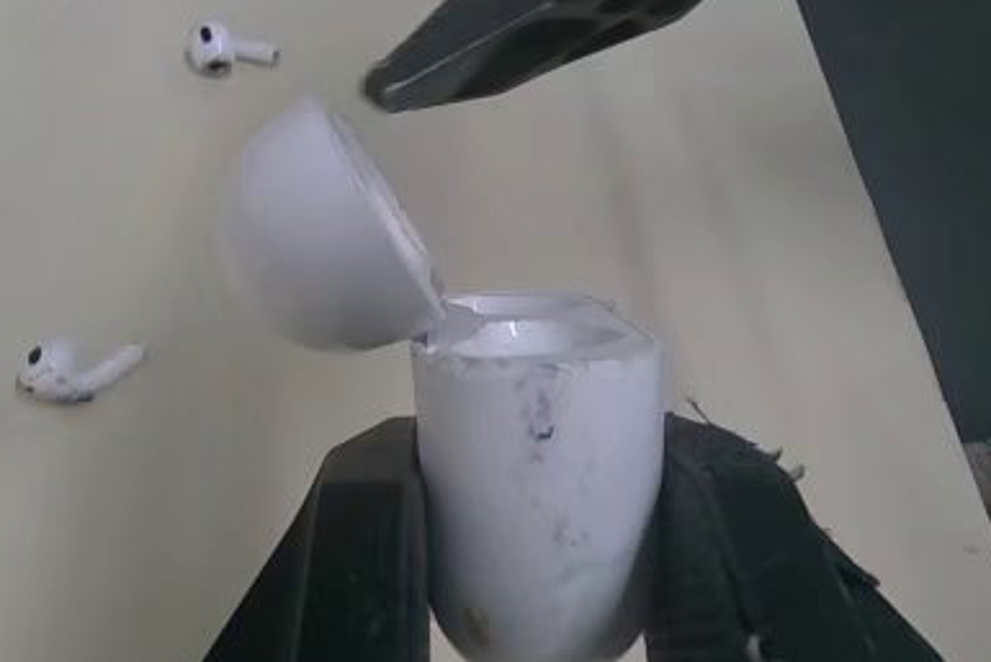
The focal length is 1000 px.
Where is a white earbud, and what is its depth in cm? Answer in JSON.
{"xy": [50, 374], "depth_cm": 23.4}
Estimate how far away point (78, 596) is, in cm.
20.6
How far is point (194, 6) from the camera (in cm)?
35.6
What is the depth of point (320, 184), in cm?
7.9
